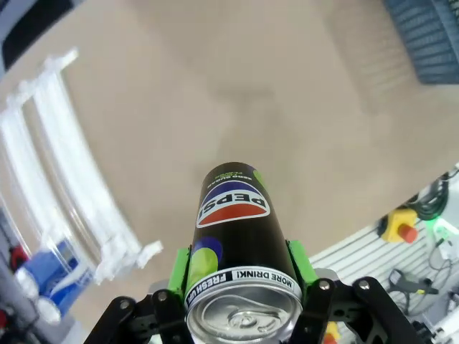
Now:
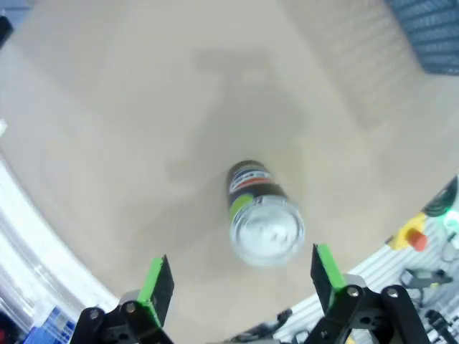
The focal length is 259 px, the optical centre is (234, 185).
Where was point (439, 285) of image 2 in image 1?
[426, 293]
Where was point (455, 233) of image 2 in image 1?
[443, 240]
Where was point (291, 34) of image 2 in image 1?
[323, 35]
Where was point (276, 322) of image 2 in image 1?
hidden
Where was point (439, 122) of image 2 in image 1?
[432, 124]
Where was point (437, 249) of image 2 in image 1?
[426, 256]
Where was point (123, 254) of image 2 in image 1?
[155, 188]
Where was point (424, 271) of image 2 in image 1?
[412, 275]
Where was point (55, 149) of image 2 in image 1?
[119, 86]
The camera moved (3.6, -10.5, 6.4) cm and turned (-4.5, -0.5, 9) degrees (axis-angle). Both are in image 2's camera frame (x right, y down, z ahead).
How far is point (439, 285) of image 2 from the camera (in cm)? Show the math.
In image 1: (426, 293)
Lens distortion: too large to triangulate
Estimated depth ≈ 58.9 cm
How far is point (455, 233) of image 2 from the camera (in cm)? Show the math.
In image 1: (443, 240)
Lens distortion: too large to triangulate
Estimated depth ≈ 47.7 cm
